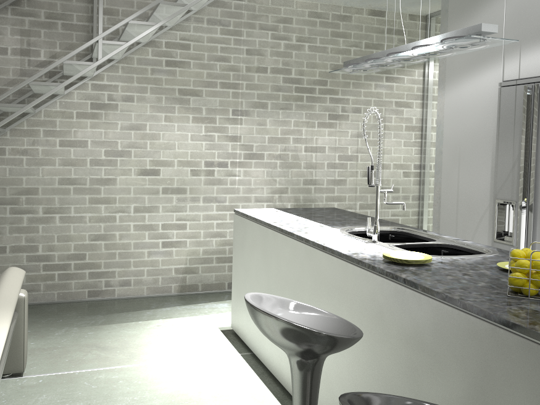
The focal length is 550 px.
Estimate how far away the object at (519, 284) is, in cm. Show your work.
Edge pixels: (508, 282), (528, 282)
True size ≈ 7.2 cm
Apparent size = 528 - 508 = 20 px
Distance from the camera = focal length · true size / apparent size = 550 · 7.2 / 20 = 198.0 cm
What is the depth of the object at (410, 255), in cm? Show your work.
Edge pixels: (382, 254), (431, 256)
True size ≈ 22.3 cm
Apparent size = √((431 - 382)² + (256 - 254)²) = 49 px
Distance from the camera = focal length · true size / apparent size = 550 · 22.3 / 49 = 250.3 cm
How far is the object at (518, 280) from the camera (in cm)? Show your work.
Edge pixels: (508, 279), (527, 279)
True size ≈ 6.8 cm
Apparent size = 527 - 508 = 19 px
Distance from the camera = focal length · true size / apparent size = 550 · 6.8 / 19 = 196.8 cm
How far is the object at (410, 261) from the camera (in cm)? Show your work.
Edge pixels: (383, 258), (431, 260)
True size ≈ 21.9 cm
Apparent size = √((431 - 383)² + (260 - 258)²) = 48 px
Distance from the camera = focal length · true size / apparent size = 550 · 21.9 / 48 = 250.9 cm
